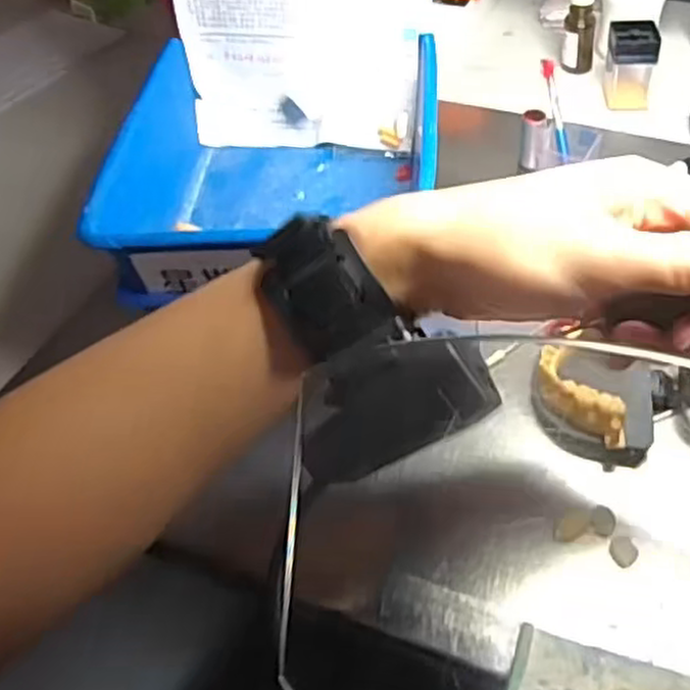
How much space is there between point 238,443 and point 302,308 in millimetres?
55

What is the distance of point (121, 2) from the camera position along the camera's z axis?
0.74 m

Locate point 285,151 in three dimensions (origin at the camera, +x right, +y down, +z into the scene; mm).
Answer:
(-37, -123, 469)

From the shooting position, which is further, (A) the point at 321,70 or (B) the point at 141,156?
(A) the point at 321,70

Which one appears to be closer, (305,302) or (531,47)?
(305,302)

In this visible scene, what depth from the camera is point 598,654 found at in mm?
314

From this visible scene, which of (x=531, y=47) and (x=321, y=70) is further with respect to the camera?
(x=531, y=47)

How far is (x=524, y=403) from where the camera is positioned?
1.296 ft

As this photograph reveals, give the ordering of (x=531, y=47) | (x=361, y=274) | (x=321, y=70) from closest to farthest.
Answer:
1. (x=361, y=274)
2. (x=321, y=70)
3. (x=531, y=47)

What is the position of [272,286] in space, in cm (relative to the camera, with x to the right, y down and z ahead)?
(-2.4, -2.2, 26.9)

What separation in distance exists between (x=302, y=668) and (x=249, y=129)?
0.30 metres

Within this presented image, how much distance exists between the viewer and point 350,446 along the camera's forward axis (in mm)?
287

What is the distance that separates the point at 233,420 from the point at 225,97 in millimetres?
267

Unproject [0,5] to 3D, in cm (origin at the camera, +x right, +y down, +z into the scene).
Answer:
(-33.8, -33.9, 75.0)

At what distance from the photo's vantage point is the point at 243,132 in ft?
1.57

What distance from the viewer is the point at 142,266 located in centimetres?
37.8

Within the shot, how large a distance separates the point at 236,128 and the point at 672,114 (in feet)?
1.03

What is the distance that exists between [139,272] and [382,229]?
158 millimetres

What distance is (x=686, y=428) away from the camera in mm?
373

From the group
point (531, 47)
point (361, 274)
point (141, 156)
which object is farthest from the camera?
point (531, 47)

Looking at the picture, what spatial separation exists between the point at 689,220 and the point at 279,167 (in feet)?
0.90

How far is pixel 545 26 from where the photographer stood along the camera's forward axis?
61.8 cm

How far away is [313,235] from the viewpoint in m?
0.27
